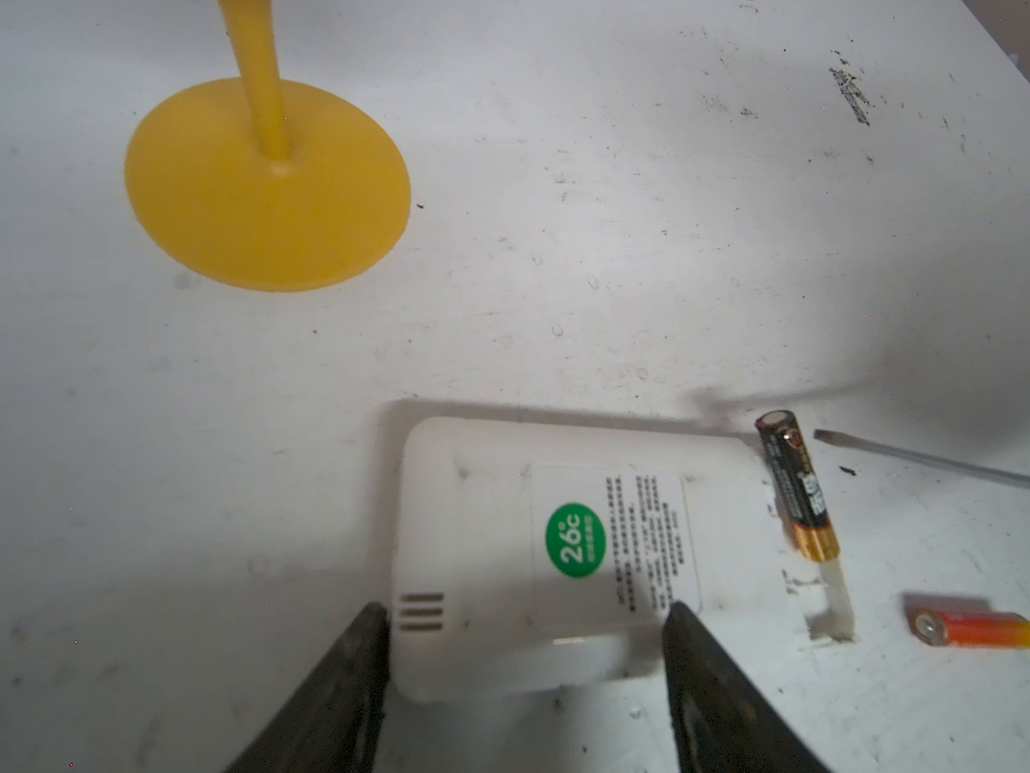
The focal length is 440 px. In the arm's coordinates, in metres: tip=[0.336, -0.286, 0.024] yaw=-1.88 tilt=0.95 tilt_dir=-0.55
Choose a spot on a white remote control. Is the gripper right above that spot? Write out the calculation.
White remote control: at (577, 565)
Spot straight below the gripper: (520, 625)
Gap right in the image ≈ 0.012 m
Gap up in the image ≈ 0.011 m
Image right, in the arm's axes = (cos(yaw), sin(yaw)) = (cos(-1.88), sin(-1.88)) = (-0.304, -0.953)
Image up, in the arm's axes = (-sin(yaw), cos(yaw)) = (0.953, -0.304)
Move = gap right × image right + gap up × image up = 0.012 × (-0.304, -0.953) + 0.011 × (0.953, -0.304) = (0.007, -0.015) m
Goal = tip + move = (0.336, -0.286) + (0.007, -0.015) = (0.343, -0.301) m
Distance to move = √(0.007² + (-0.015)²) = 0.017 m
Lined up (within 0.02 m)? 0.017 < 0.02, so yes
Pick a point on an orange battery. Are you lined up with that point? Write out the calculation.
Orange battery: at (976, 630)
Spot straight below the gripper: (520, 625)
Gap right in the image ≈ 0.149 m
Gap up in the image ≈ -0.006 m
Image right, in the arm's axes = (cos(yaw), sin(yaw)) = (cos(-1.88), sin(-1.88)) = (-0.304, -0.953)
Image up, in the arm's axes = (-sin(yaw), cos(yaw)) = (0.953, -0.304)
Move = gap right × image right + gap up × image up = 0.149 × (-0.304, -0.953) + (-0.006) × (0.953, -0.304) = (-0.051, -0.140) m
Goal = tip + move = (0.336, -0.286) + (-0.051, -0.140) = (0.285, -0.426) m
Distance to move = √((-0.051)² + (-0.140)²) = 0.149 m
Lined up (within 0.02 m)? 0.149 ≥ 0.02, so no
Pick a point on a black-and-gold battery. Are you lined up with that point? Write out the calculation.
Black-and-gold battery: at (796, 486)
Spot straight below the gripper: (520, 625)
Gap right in the image ≈ 0.084 m
Gap up in the image ≈ 0.031 m
Image right, in the arm's axes = (cos(yaw), sin(yaw)) = (cos(-1.88), sin(-1.88)) = (-0.304, -0.953)
Image up, in the arm's axes = (-sin(yaw), cos(yaw)) = (0.953, -0.304)
Move = gap right × image right + gap up × image up = 0.084 × (-0.304, -0.953) + 0.031 × (0.953, -0.304) = (0.004, -0.089) m
Goal = tip + move = (0.336, -0.286) + (0.004, -0.089) = (0.340, -0.375) m
Distance to move = √(0.004² + (-0.089)²) = 0.089 m
Lined up (within 0.02 m)? 0.089 ≥ 0.02, so no
